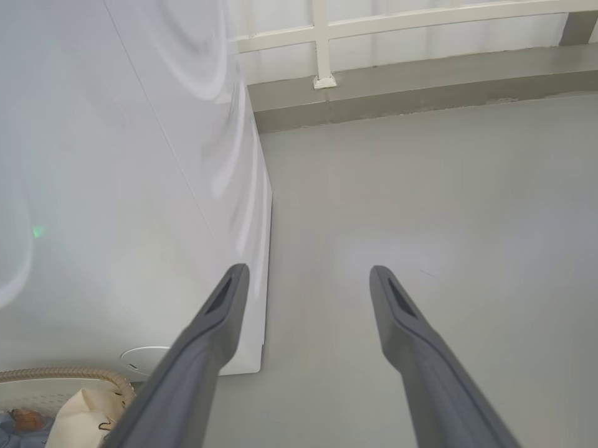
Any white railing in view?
yes
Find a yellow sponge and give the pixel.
I don't see any yellow sponge in this image.
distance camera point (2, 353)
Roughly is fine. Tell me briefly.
I'd estimate 34 centimetres.
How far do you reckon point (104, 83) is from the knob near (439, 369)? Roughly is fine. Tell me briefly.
The camera can't see the knob from here.
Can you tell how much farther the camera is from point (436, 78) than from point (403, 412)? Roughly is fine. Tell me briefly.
by 51 centimetres
